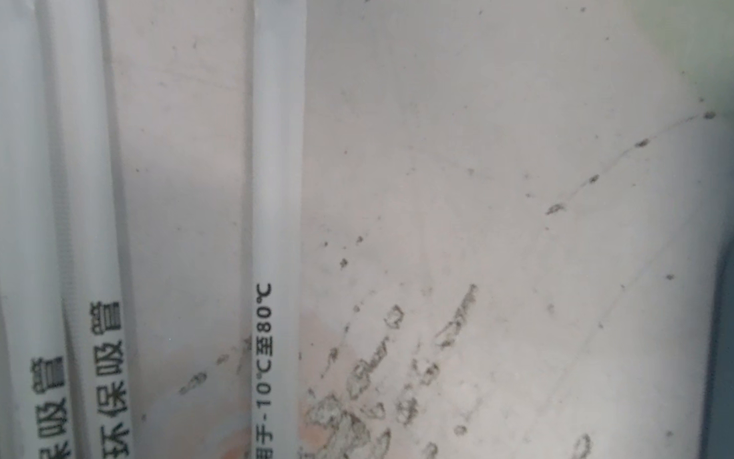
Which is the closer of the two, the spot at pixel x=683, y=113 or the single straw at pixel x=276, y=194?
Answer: the single straw at pixel x=276, y=194
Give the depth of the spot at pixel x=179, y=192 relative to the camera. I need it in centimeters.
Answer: 9 centimeters
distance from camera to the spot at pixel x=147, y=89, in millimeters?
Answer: 90 millimeters
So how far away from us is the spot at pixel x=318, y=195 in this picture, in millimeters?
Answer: 103 millimeters
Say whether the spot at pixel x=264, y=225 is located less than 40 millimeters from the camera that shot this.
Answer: no
